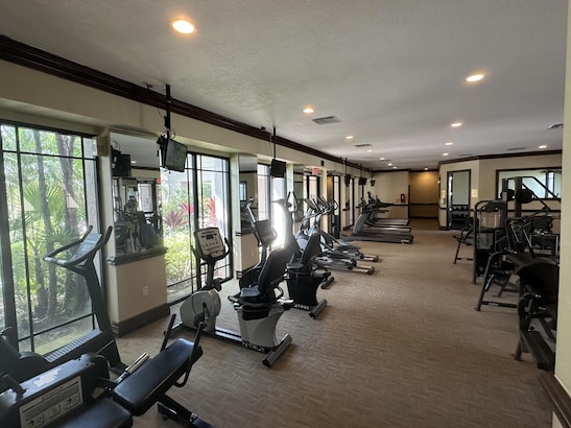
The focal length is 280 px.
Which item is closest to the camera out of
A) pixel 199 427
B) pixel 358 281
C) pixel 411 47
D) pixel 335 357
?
pixel 199 427

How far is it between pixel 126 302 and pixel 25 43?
2.64 meters

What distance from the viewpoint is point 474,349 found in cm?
287

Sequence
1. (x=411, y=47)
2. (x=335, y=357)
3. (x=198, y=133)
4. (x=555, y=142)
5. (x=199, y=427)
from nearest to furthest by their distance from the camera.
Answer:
1. (x=199, y=427)
2. (x=411, y=47)
3. (x=335, y=357)
4. (x=198, y=133)
5. (x=555, y=142)

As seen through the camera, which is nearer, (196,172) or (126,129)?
(126,129)

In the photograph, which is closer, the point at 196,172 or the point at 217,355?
the point at 217,355

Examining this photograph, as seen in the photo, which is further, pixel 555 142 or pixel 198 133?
pixel 555 142

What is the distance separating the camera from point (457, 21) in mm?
1900

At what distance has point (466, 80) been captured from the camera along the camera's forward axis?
2.97 m

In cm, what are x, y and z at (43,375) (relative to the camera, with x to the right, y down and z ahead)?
(-151, 100, 174)

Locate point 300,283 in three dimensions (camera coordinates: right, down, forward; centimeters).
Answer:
(20, 95, 382)

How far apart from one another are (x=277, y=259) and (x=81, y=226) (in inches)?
88.3

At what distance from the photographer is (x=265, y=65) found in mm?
2537

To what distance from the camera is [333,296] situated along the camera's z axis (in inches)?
172

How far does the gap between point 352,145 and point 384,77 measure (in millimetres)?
4314

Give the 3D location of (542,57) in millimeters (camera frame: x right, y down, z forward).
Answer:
(2286, -1390, 2461)

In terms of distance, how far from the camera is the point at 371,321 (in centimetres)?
352

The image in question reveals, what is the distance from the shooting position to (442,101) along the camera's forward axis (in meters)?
3.68

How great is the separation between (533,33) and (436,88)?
1.12m

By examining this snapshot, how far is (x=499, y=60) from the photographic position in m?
2.49

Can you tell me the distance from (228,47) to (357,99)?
190 centimetres

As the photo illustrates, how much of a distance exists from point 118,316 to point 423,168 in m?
15.0

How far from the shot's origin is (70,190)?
9.82ft
